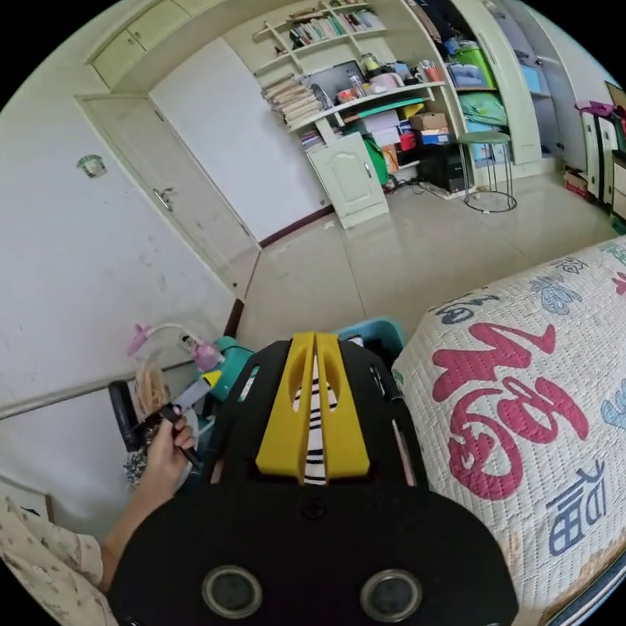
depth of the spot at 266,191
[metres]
approximately 2.648 m
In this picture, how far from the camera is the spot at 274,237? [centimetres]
approximately 310.4 cm
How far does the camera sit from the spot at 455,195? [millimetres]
approximately 1851 mm
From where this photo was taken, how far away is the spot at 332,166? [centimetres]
approximately 192.7 cm
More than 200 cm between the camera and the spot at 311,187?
yep
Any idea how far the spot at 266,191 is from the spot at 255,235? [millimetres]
approximately 654 mm
